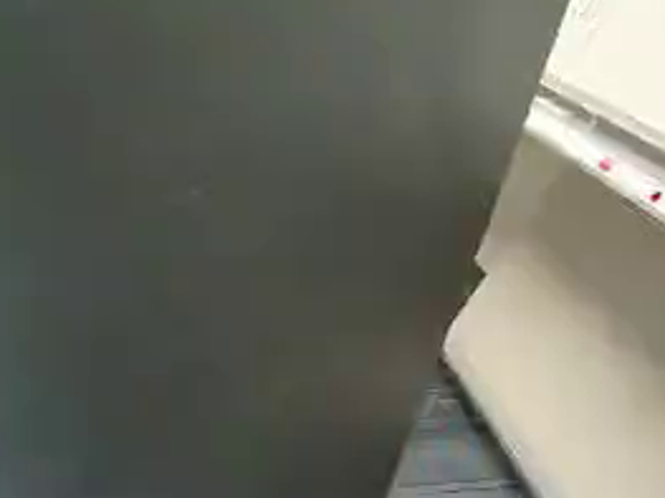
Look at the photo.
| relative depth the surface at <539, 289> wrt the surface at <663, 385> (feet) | 1.1 |
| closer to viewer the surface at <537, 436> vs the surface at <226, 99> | surface at <226, 99> |
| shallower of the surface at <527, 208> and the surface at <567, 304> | surface at <567, 304> |
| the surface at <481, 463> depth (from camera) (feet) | 4.5 |
